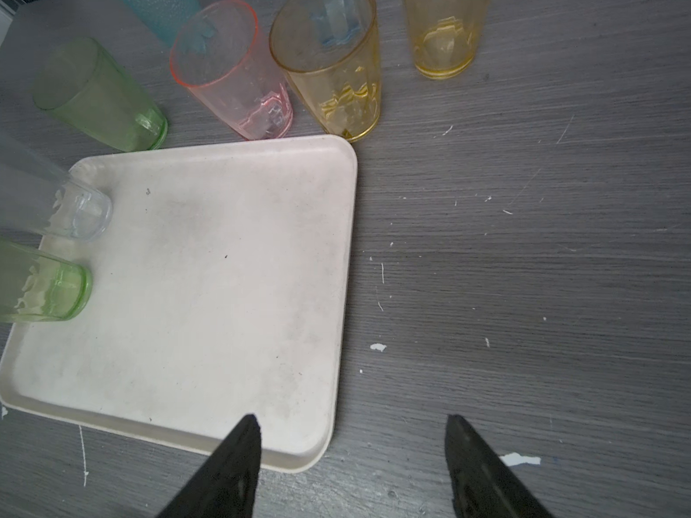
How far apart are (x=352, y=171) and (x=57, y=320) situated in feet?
1.136

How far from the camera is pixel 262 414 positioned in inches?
9.77

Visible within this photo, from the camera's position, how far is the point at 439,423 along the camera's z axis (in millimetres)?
210

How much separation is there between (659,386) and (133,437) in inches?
15.77

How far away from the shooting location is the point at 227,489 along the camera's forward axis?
71 millimetres

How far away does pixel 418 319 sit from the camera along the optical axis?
0.232 meters

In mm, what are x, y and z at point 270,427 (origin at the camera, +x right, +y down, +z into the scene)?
(-60, 128, 244)

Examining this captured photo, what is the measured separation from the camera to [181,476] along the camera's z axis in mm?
257

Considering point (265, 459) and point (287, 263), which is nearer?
point (265, 459)

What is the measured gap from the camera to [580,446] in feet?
0.596

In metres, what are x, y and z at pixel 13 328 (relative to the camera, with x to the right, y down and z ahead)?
(-0.366, 0.072, 0.343)

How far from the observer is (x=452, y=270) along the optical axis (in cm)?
23.4

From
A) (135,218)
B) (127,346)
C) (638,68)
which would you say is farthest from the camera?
(135,218)

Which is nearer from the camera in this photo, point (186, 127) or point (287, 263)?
point (287, 263)

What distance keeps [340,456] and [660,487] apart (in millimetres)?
200

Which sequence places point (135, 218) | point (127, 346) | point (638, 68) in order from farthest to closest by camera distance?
point (135, 218) → point (127, 346) → point (638, 68)

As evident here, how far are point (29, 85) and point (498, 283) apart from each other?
0.762 metres

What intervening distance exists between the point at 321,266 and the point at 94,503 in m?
0.285

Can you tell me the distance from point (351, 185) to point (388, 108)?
8.6 cm

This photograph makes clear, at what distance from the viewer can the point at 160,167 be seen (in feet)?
1.163

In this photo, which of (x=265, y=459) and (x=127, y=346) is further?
(x=127, y=346)

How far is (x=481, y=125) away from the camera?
0.258 metres

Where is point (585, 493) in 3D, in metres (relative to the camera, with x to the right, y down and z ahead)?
(0.149, 0.135, 0.175)
